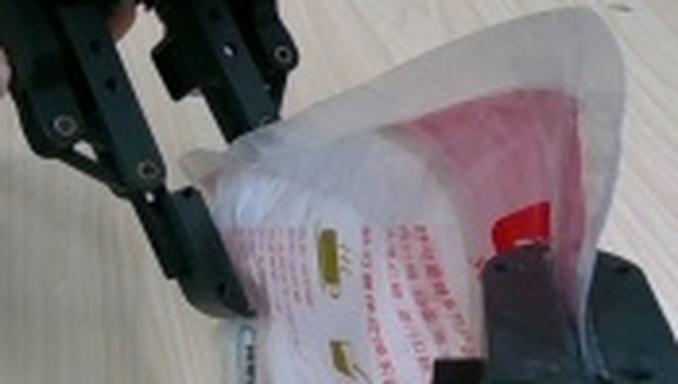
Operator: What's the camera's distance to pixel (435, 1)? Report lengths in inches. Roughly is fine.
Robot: 21
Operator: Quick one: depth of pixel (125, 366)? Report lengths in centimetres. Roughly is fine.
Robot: 35
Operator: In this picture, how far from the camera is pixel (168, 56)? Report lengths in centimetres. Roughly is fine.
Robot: 28
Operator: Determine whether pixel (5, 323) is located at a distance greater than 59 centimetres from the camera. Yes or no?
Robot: No.
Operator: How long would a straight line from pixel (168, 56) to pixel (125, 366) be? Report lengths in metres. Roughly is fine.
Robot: 0.14
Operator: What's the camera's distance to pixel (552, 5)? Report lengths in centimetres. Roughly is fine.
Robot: 53
